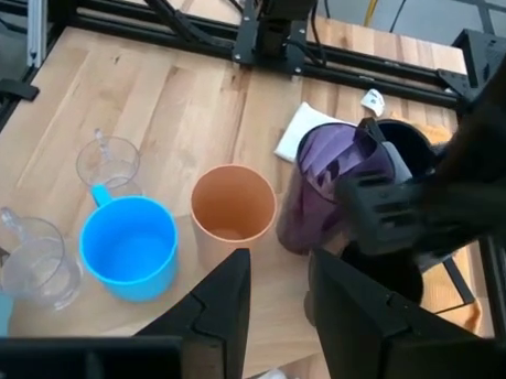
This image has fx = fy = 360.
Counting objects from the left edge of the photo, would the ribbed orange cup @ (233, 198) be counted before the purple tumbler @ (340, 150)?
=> yes
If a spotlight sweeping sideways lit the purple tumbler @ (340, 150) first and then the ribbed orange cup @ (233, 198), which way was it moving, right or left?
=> left
